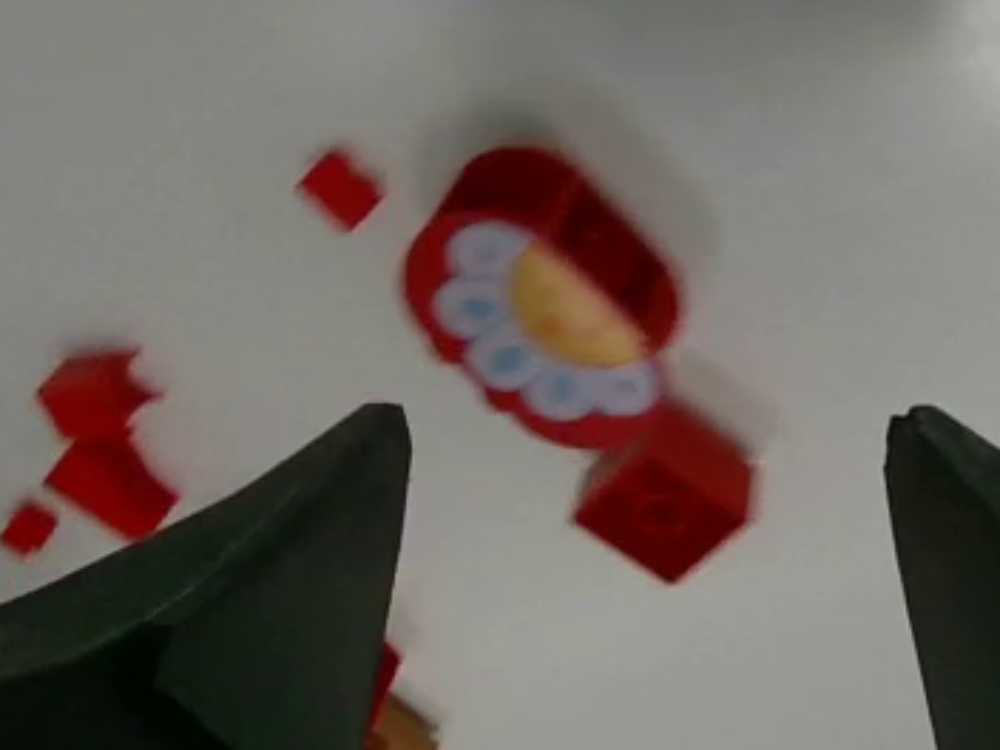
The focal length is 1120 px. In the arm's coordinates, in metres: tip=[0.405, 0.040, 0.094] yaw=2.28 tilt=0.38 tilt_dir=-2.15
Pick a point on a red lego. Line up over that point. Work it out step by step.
Red lego: pixel (666, 498)
Spot straight below the gripper: (699, 147)
Gap right in the picture ≈ -0.005 m
Gap up in the picture ≈ -0.081 m
Picture right, in the arm's axes = (cos(yaw), sin(yaw)) = (cos(2.28), sin(2.28)) = (-0.651, 0.759)
Picture up, in the arm's axes = (-sin(yaw), cos(yaw)) = (-0.759, -0.651)
Move = gap right × picture right + gap up × picture up = -0.005 × (-0.651, 0.759) + (-0.081) × (-0.759, -0.651) = (0.065, 0.049) m
New position = tip + move = (0.405, 0.040) + (0.065, 0.049) = (0.470, 0.089) m
Length of the move = √(0.065² + 0.049²) = 0.081 m
Already lined up (within 0.02 m)? 0.081 ≥ 0.02, so no
